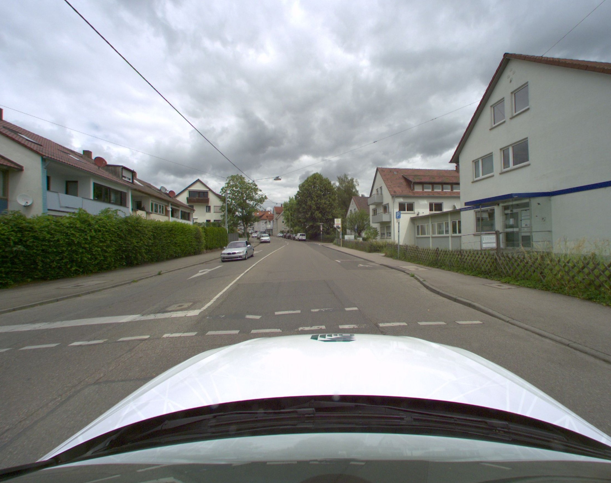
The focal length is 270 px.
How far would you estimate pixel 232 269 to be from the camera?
44.6 ft

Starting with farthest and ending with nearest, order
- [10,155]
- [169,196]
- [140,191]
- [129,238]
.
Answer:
1. [169,196]
2. [140,191]
3. [10,155]
4. [129,238]

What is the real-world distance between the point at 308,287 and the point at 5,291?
1040cm

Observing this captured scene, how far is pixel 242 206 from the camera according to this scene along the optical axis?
49.9m

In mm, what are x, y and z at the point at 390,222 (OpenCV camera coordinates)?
(10931, -2419, 33209)

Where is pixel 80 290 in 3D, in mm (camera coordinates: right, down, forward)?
(-7511, 1620, 9818)

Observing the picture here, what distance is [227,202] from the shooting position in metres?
48.9

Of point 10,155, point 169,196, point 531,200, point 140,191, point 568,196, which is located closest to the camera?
point 568,196

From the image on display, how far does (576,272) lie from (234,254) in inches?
682

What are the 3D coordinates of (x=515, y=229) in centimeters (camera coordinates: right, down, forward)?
(917, -50, 1090)

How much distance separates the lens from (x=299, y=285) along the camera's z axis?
837 centimetres

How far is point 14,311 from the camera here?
7.52m

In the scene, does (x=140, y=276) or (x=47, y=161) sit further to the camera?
(x=47, y=161)

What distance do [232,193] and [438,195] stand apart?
35100mm

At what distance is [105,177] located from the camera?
2204cm

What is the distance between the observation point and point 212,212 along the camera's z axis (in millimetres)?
53865

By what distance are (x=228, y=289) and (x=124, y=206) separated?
73.3 feet

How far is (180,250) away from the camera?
21363 millimetres

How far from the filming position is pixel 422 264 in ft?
41.3

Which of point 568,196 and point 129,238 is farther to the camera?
point 129,238

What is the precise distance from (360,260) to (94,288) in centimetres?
1240

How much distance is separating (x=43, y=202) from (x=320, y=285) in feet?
59.7

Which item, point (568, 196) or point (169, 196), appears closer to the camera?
point (568, 196)
